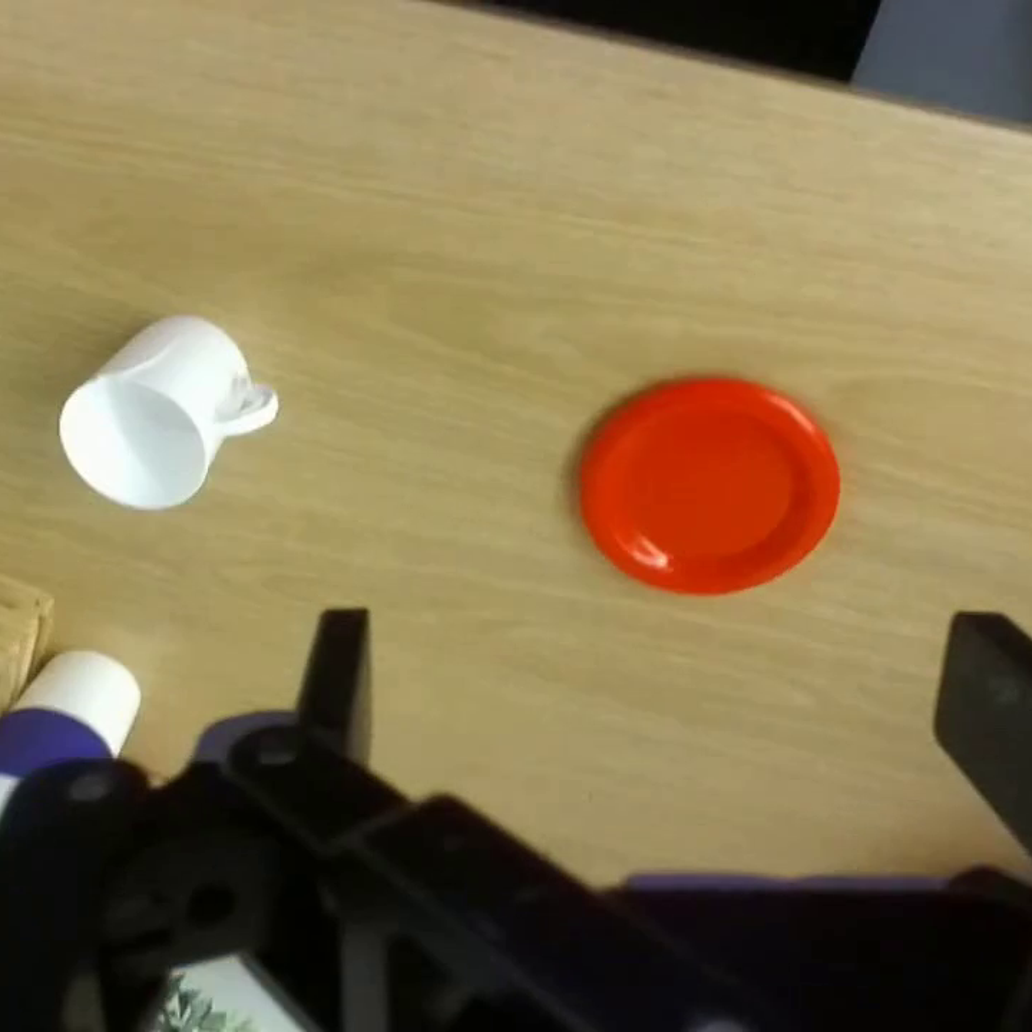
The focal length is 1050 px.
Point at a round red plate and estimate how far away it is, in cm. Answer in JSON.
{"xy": [713, 482], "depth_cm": 56.3}
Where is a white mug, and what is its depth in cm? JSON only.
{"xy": [171, 399], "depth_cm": 48.9}
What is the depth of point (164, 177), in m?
0.51
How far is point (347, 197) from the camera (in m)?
0.50
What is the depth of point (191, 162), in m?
0.50
